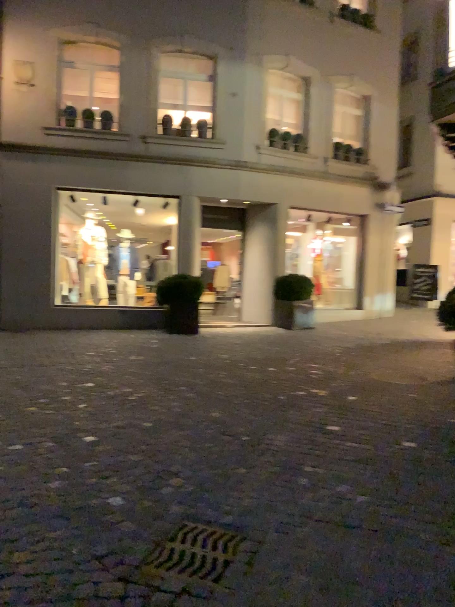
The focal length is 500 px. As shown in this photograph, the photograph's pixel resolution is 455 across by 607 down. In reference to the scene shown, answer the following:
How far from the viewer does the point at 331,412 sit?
4.60m

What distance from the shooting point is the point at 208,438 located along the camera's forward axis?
3.92m

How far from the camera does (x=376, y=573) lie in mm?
2230

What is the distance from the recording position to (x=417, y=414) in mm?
4547

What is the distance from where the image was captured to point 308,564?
2.31 meters

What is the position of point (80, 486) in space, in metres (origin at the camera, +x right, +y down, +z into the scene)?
(-0.88, 1.14, 3.02)

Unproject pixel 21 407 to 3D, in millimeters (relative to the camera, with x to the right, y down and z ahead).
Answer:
(-1767, 955, 4324)

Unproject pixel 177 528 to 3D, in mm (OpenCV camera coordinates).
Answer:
(-255, 1209, 2621)

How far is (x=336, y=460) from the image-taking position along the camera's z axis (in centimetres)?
355

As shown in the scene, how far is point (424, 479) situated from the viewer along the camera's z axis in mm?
3232

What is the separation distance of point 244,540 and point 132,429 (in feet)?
5.74

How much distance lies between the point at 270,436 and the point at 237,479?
2.70ft

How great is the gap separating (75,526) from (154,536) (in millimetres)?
407

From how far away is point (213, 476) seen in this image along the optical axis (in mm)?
3262

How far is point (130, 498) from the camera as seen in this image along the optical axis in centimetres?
292
